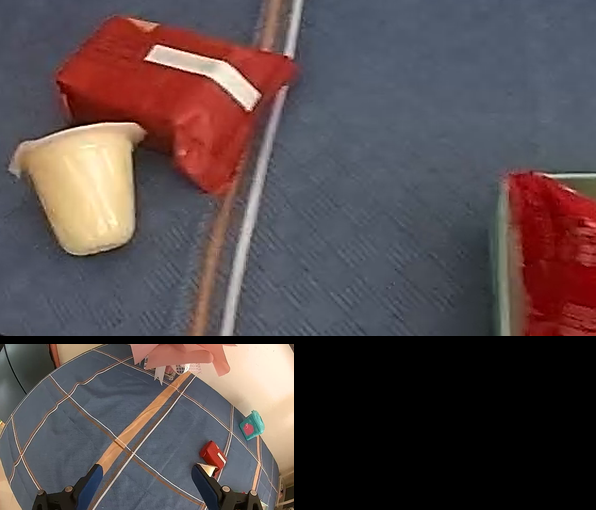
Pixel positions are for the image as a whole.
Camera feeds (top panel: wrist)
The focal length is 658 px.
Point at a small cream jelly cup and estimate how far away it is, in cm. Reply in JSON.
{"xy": [86, 190], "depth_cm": 20.7}
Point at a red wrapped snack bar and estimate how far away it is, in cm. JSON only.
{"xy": [177, 94], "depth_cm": 22.3}
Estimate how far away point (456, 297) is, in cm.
20.2
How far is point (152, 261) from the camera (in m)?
0.223
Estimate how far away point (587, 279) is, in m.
0.151
